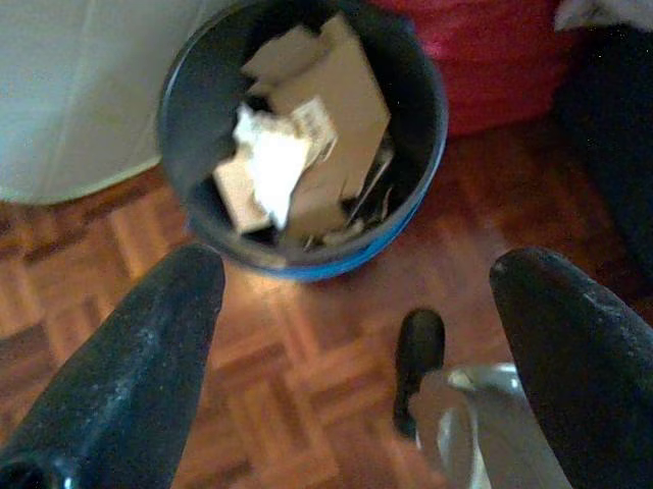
[request] Find the distance between the bin at column 306, row 131 and the camera. Answer in inches. Roughly is fine. Spell it out.
[reply] Twenty-one inches
[request] Could you estimate how far pixel column 456, row 311 is from the camera? Answer in inches. Roughly is fine. Spell it out.
[reply] Twenty-six inches
[request] How far away does pixel column 411, row 33 sit from the point where this was shot? Answer in inches. Roughly is fine. Spell it out.
[reply] Seventeen inches
[request] How far off is pixel column 77, row 84 from pixel column 121, row 180? Answer in inches. Roughly is fine. Spell it out.
[reply] Nine inches
[request] Pixel column 219, row 302 is how far from the camera? Answer in inches. Roughly is fine. Spell it out.
[reply] Four inches
[request] depth of pixel column 121, row 180 relative to pixel column 77, row 84, how much more
Answer in inches. Roughly is fine. Spell it out.
[reply] Nine inches
